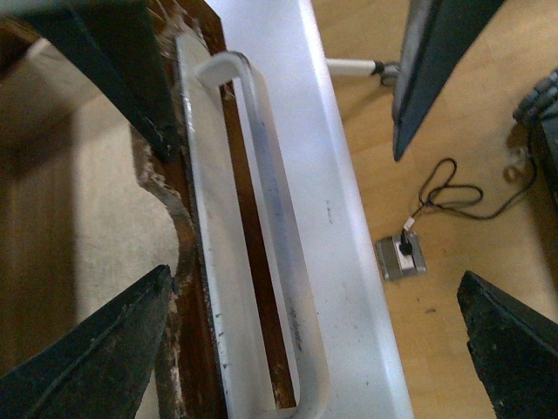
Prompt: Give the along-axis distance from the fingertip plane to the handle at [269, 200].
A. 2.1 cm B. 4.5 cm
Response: B. 4.5 cm

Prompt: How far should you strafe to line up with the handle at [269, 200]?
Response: 1.4 cm to the left

